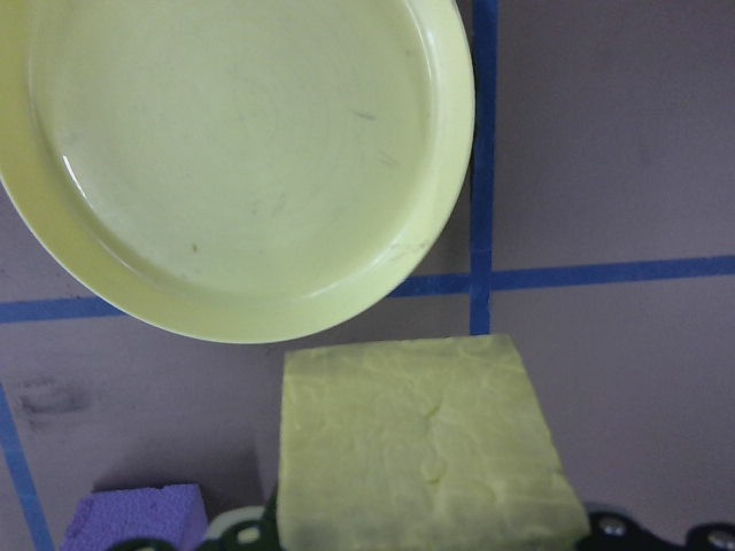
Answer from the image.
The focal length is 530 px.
The depth of the yellow plate seen at (x=231, y=148) is 9 in.
Between the yellow block seen at (x=418, y=449) and pixel (x=718, y=258), the nearer to the camera turns out to be the yellow block seen at (x=418, y=449).
The distance from the camera to pixel (x=425, y=321) comes out to 10 in.
Measured from the camera, pixel (x=373, y=82) is 8 in away.
